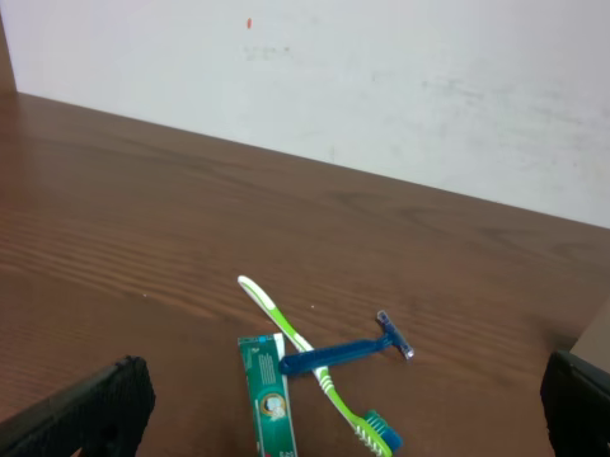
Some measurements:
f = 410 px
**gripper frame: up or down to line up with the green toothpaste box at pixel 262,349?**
Go down.

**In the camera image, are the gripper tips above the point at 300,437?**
Yes.

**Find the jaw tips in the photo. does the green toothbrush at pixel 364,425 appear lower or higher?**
In the photo, the green toothbrush at pixel 364,425 appears lower than the jaw tips.

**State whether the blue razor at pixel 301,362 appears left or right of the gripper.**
Left, as far as I can tell.

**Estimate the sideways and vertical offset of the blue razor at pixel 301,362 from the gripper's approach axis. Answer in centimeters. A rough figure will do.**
You'd move 2 cm to the left and 14 cm down.

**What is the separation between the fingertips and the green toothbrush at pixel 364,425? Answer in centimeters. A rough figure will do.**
Approximately 19 cm.

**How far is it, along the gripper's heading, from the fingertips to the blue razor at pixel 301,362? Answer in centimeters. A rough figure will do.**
About 14 cm.

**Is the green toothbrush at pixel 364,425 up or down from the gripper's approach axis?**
The gripper should go down.

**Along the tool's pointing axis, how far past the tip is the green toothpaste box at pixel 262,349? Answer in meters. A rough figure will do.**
About 0.15 m.

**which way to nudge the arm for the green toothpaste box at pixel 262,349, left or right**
Left, judging by the image.

